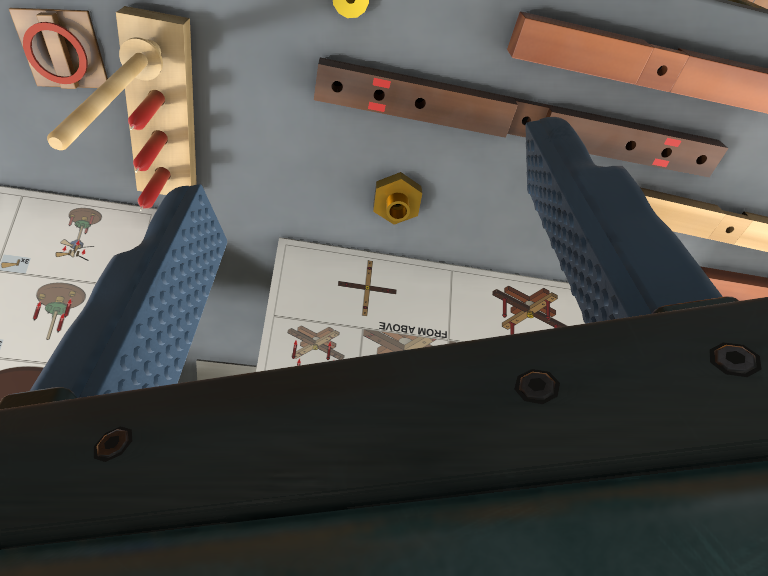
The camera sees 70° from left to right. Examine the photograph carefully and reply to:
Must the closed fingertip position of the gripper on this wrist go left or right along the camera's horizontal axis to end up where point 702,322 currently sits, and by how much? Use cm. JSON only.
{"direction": "right", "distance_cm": 4.1}

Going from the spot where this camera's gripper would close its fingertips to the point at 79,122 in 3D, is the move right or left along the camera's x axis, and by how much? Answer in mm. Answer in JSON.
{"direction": "left", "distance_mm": 192}

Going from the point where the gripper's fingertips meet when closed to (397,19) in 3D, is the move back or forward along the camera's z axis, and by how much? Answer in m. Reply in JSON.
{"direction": "forward", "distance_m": 0.340}

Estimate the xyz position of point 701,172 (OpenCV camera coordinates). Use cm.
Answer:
(33.4, -12.1, 57.2)

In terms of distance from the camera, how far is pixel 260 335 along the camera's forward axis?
74.3cm

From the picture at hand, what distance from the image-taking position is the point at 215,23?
490mm

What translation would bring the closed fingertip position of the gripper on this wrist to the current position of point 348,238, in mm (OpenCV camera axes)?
(-37, -30, 493)

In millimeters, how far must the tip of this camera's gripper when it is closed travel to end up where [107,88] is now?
333

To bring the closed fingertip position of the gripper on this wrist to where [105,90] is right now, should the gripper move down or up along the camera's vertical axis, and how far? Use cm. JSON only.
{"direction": "up", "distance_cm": 11.3}

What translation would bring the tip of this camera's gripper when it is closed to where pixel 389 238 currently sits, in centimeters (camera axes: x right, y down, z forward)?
(1.2, -3.0, 49.4)

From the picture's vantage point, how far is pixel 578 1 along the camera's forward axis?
19.03 inches

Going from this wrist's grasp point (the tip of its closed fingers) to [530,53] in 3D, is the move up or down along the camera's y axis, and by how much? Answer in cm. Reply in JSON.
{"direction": "up", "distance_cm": 18.2}

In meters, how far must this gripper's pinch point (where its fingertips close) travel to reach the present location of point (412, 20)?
0.403

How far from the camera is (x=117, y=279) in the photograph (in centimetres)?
11.7

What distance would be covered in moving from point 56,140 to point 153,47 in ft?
0.527

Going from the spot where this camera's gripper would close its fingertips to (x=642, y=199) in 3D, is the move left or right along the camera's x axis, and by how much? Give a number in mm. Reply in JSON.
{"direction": "right", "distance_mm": 54}

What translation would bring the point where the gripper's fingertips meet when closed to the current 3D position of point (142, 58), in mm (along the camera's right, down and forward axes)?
(-195, -162, 300)

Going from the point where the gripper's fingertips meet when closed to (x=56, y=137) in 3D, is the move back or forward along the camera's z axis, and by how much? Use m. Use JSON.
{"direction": "forward", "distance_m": 0.183}
